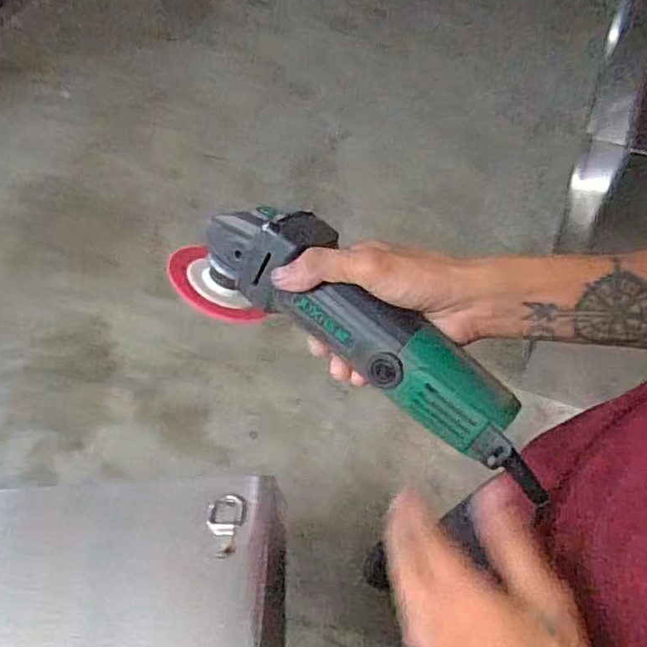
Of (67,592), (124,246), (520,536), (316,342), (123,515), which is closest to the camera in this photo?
(520,536)

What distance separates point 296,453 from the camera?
1.51 m

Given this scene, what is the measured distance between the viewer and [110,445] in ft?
5.14

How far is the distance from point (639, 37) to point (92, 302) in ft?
6.06

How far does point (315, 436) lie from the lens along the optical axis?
5.053 feet

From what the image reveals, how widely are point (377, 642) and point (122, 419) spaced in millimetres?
844

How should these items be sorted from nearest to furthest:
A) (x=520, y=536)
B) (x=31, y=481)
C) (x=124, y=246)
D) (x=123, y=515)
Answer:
(x=520, y=536) → (x=123, y=515) → (x=31, y=481) → (x=124, y=246)

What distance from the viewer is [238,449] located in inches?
60.08

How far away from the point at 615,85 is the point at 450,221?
0.77 m

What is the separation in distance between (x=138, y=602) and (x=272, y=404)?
3.674 feet

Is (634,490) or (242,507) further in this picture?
(242,507)

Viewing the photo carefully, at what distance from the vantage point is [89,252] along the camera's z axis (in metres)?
1.93

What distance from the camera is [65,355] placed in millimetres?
1727

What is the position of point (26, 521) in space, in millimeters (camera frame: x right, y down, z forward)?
(-265, 176, 544)

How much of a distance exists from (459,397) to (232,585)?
0.800 feet

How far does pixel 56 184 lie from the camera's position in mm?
2244

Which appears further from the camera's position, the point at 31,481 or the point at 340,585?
the point at 31,481

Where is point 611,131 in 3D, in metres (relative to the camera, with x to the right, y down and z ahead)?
(0.993, -0.661, 2.041)

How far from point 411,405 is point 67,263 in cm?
177.9

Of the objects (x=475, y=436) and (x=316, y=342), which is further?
(x=316, y=342)

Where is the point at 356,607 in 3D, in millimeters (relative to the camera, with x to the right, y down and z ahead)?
(72, 616, 1289)

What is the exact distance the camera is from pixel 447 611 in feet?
1.07

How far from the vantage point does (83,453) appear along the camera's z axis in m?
1.56
